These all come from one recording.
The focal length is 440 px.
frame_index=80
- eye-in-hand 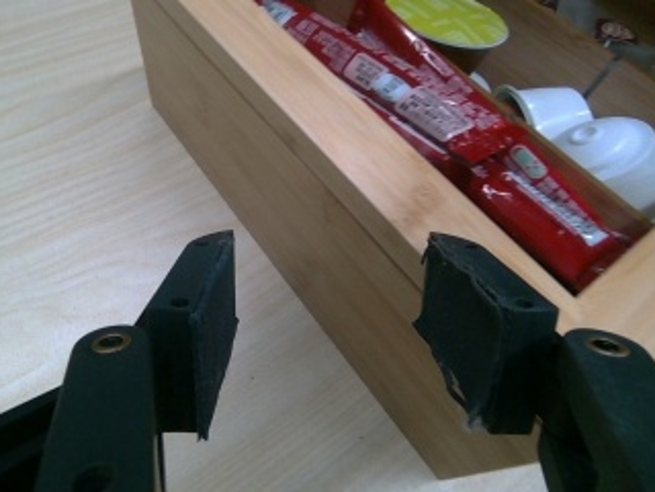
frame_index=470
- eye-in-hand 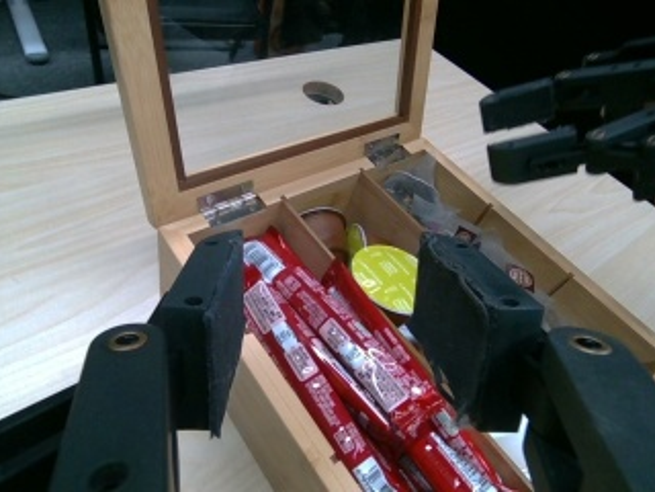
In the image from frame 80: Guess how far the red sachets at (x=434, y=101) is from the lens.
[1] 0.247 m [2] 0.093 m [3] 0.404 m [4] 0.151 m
4
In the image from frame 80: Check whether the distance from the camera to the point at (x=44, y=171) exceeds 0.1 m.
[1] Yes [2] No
1
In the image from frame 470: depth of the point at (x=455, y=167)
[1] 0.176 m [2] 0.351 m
2
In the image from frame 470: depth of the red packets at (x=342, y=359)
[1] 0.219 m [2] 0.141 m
1
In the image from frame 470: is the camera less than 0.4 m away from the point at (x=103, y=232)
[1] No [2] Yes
2
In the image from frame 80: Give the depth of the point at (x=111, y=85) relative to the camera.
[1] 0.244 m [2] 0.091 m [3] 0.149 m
1
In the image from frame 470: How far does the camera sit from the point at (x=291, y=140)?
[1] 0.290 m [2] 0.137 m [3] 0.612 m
1
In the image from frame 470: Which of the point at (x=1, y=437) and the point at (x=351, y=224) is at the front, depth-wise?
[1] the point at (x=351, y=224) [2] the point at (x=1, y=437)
2
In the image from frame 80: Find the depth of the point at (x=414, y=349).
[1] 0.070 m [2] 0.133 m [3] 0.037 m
2
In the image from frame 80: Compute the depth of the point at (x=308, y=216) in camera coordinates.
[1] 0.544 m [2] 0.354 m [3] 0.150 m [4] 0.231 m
3
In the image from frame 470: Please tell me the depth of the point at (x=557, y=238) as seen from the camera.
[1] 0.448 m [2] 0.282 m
1
